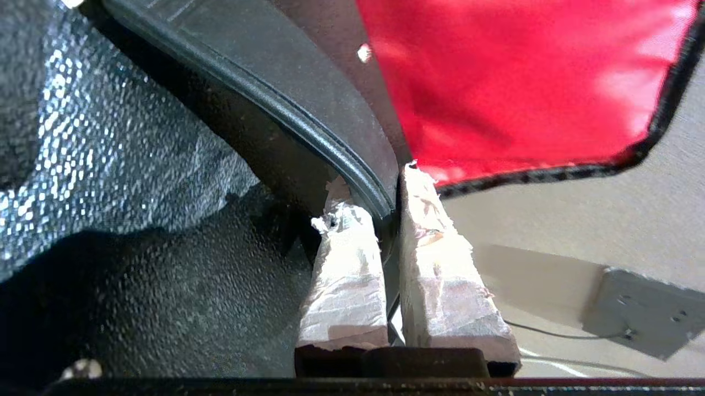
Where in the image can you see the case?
(309, 99)

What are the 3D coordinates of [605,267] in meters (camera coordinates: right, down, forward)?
(0.270, 0.073, 0.379)

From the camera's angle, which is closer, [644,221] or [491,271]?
[644,221]

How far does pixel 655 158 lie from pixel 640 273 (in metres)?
0.165

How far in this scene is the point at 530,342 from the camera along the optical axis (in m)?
0.618

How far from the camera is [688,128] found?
0.235m

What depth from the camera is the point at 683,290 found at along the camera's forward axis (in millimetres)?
357

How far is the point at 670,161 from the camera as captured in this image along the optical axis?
0.257 metres

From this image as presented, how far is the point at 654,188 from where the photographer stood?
0.280 m

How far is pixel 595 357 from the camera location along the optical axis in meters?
0.558

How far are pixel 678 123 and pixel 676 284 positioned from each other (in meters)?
0.211

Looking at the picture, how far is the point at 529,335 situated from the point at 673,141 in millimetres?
448

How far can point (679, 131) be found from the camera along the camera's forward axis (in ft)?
0.781

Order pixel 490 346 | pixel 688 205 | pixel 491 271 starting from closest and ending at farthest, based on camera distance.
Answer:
pixel 490 346, pixel 688 205, pixel 491 271

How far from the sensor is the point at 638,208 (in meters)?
0.301

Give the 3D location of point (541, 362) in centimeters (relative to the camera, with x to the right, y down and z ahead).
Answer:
(33.6, 29.1, 63.2)

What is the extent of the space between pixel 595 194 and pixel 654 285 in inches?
5.92
